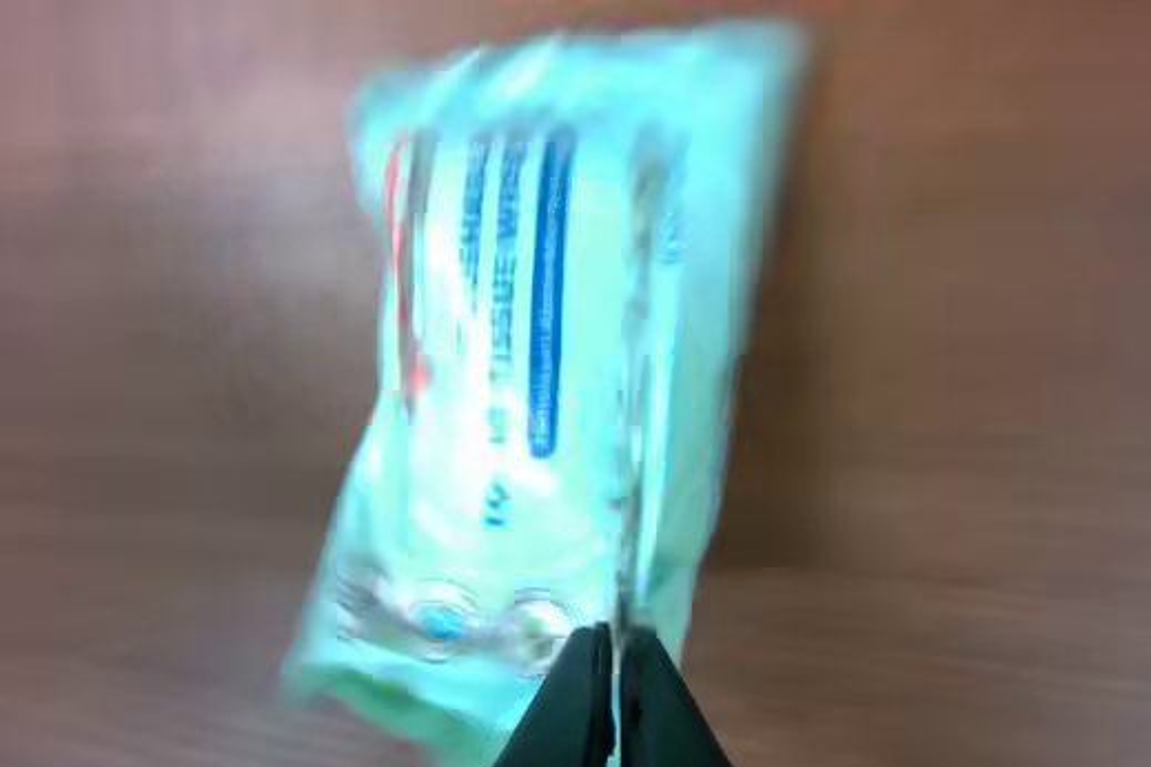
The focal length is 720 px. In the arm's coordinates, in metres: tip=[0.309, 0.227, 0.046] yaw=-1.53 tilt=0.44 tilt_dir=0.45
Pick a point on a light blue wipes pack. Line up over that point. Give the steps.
Light blue wipes pack: pixel (568, 156)
Going straight down, the gripper lands at: (664, 557)
Gap right in the image ~ -0.012 m
Gap up in the image ~ 0.073 m
Image right, in the arm's axes = (cos(yaw), sin(yaw)) = (cos(-1.53), sin(-1.53)) = (0.041, -0.999)
Image up, in the arm's axes = (-sin(yaw), cos(yaw)) = (0.999, 0.041)
Move = gap right * image right + gap up * image up = -0.012 * (0.041, -0.999) + 0.073 * (0.999, 0.041) = (0.072, 0.015) m
Target = tip + move = (0.309, 0.227) + (0.072, 0.015) = (0.381, 0.242) m
Length of the move = sqrt(0.072**2 + 0.015**2) = 0.074 m
Lined up before the move (within 0.02 m)? 0.074 >= 0.02, so no
